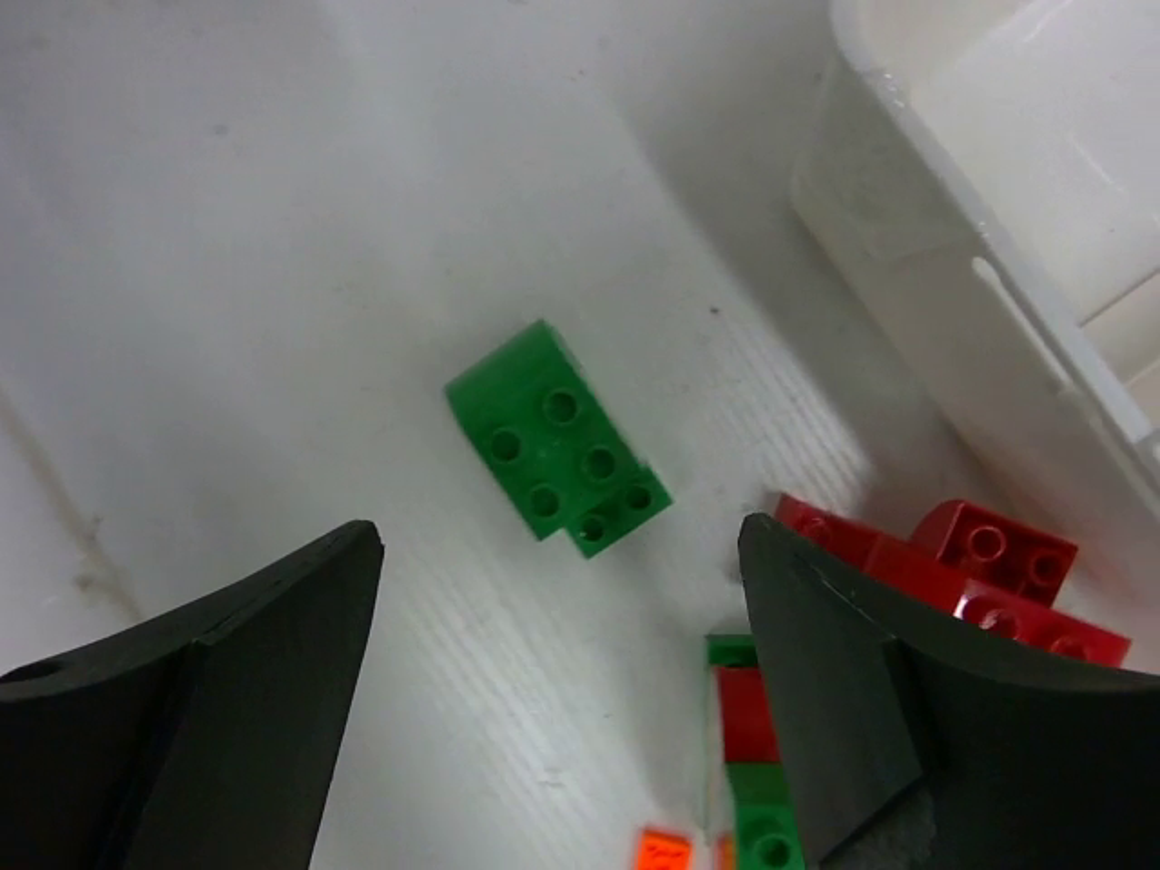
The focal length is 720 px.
**For a two-finger grasp, how wide is the green lego at (526, 408)?
1) 2.9 centimeters
2) 0.6 centimeters
3) 1.3 centimeters**
1) 2.9 centimeters

**What's the depth of the green lego at (526, 408) in this frame?
1) 1.7 centimeters
2) 16.9 centimeters
3) 3.6 centimeters
4) 7.8 centimeters**
2) 16.9 centimeters

